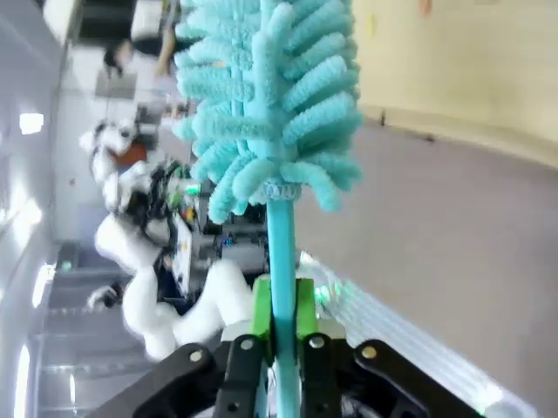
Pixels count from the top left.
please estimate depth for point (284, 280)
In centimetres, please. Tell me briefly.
The distance from the camera to point (284, 280) is 11.8 centimeters.
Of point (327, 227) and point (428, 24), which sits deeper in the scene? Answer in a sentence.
When point (327, 227) and point (428, 24) are compared by camera distance, the farther is point (327, 227).
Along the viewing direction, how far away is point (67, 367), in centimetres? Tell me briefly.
The camera's distance to point (67, 367) comes out to 338.5 centimeters.
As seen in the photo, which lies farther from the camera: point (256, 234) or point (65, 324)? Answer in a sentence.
Of point (256, 234) and point (65, 324), the one farther from the camera is point (65, 324).
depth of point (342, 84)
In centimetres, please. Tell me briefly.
Judging by eye, point (342, 84) is 10.0 centimeters from the camera.
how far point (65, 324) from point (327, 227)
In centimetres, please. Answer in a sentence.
The direct distance between point (65, 324) and point (327, 227) works out to 496.1 centimeters.
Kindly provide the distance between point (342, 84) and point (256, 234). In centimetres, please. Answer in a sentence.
The vector from point (342, 84) to point (256, 234) has a length of 262.4 centimeters.
